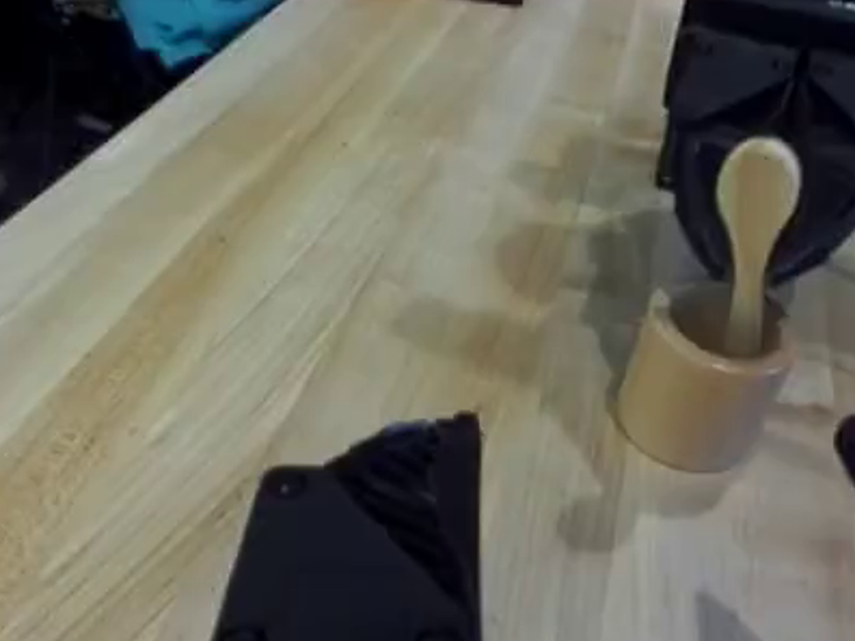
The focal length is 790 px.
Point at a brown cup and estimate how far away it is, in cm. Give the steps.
Location: (696, 396)
Edges: (632, 353), (773, 401)
Size in pixels = √((773 - 632)² + (401 - 353)²) = 149 px
Physical size ≈ 5.6 cm
Depth = focal length · physical size / size in pixels = 790 · 5.6 / 149 = 29.7 cm
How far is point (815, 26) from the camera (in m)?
0.305
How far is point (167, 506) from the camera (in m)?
0.282
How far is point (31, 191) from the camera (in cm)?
164.6
